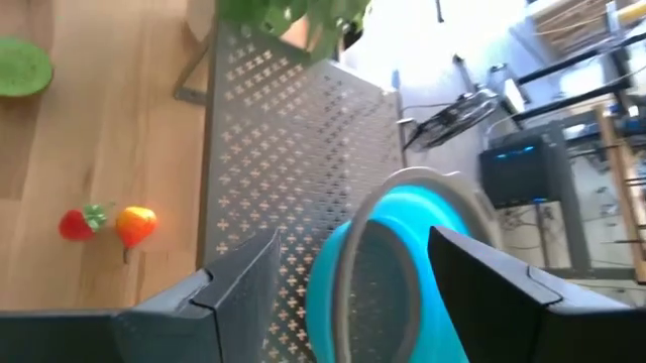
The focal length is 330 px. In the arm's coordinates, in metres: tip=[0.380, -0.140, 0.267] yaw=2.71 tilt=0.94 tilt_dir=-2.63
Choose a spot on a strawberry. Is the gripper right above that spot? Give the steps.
Strawberry: pixel (82, 222)
Going straight down, the gripper lands at: (162, 277)
Offset right in the picture ≈ -0.073 m
Offset up in the picture ≈ 0.039 m
Picture right, in the arm's axes = (cos(yaw), sin(yaw)) = (cos(2.71), sin(2.71)) = (-0.908, 0.418)
Picture up, in the arm's axes = (-sin(yaw), cos(yaw)) = (-0.418, -0.908)
Move = offset right × picture right + offset up × picture up = -0.073 × (-0.908, 0.418) + 0.039 × (-0.418, -0.908) = (0.050, -0.066) m
New position = tip + move = (0.380, -0.140) + (0.050, -0.066) = (0.430, -0.206) m
Length of the move = √(0.050² + (-0.066)²) = 0.083 m
Lined up (within 0.02 m)? 0.083 ≥ 0.02, so no
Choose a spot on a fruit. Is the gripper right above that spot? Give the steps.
Fruit: pixel (135, 218)
Going straight down, the gripper lands at: (162, 277)
Offset right in the picture ≈ -0.036 m
Offset up in the picture ≈ 0.046 m
Picture right, in the arm's axes = (cos(yaw), sin(yaw)) = (cos(2.71), sin(2.71)) = (-0.908, 0.418)
Picture up, in the arm's axes = (-sin(yaw), cos(yaw)) = (-0.418, -0.908)
Move = offset right × picture right + offset up × picture up = -0.036 × (-0.908, 0.418) + 0.046 × (-0.418, -0.908) = (0.013, -0.057) m
New position = tip + move = (0.380, -0.140) + (0.013, -0.057) = (0.393, -0.197) m
Length of the move = √(0.013² + (-0.057)²) = 0.058 m
Lined up (within 0.02 m)? 0.058 ≥ 0.02, so no
